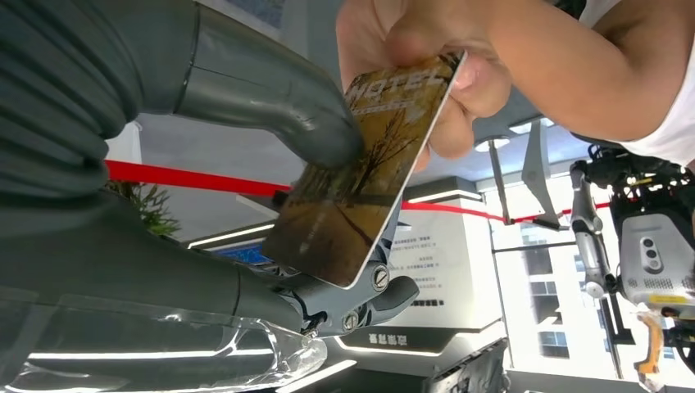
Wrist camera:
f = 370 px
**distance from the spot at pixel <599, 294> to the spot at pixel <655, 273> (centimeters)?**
Roughly 28.5 centimeters in a straight line.

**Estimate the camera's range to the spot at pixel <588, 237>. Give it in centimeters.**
I'd estimate 149.1 centimeters.

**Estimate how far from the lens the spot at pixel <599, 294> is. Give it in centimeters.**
Roughly 145.2 centimeters.

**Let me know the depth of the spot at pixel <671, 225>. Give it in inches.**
Around 46.6 inches.

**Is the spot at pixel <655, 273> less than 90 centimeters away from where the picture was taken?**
no

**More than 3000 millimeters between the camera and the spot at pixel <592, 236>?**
no

